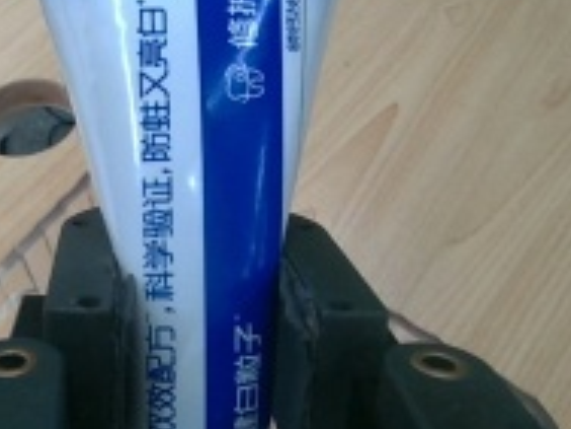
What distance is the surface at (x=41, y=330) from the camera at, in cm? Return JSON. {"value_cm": 8.3}
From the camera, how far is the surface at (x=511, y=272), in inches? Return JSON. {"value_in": 10.2}
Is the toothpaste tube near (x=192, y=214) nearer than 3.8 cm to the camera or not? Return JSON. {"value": false}
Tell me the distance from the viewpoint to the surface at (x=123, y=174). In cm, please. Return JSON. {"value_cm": 8.6}
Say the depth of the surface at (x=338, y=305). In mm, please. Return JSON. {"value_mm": 85}
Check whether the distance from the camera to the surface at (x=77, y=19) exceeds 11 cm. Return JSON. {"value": false}
